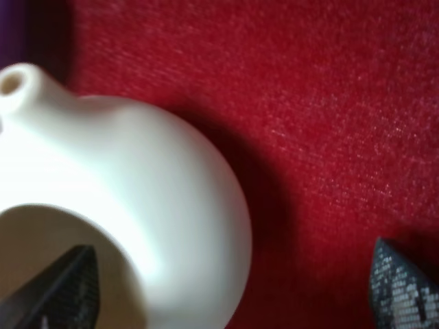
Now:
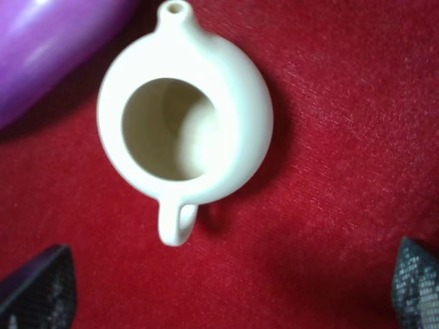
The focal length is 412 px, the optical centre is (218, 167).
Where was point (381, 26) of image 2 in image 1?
[416, 36]
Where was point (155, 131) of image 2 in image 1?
hidden
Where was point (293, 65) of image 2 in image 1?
[278, 119]
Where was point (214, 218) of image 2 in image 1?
out of view
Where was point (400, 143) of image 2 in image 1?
out of view
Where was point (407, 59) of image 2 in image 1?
out of view
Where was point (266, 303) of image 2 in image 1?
out of view
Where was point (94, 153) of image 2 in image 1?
hidden
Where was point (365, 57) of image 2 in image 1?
[397, 91]
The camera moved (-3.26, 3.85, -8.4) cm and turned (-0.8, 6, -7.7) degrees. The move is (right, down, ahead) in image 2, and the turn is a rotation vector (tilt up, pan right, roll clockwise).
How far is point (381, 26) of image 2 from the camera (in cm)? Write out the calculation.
Match in image 1: (416, 36)
Lens distortion: small
With the camera's turn undone = (416, 36) rotated by (0.8, -6, 7.7) degrees = (381, 60)
Parallax in y = 60 − 26 = 34 px
Pixels from centre = 60 − 167 = -107 px
Depth = (focal length × move down − pixels from centre × move ahead) / parallax = (412 × 3.85 − (-107) × (-8.4)) / 34 = (1586.2 − 898.8) / 34 = 687.4 / 34 = 20.2 cm
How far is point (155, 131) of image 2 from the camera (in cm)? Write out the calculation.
Match in image 1: hidden, so can't triangulate
Depth by eye ≈ 22.4 cm
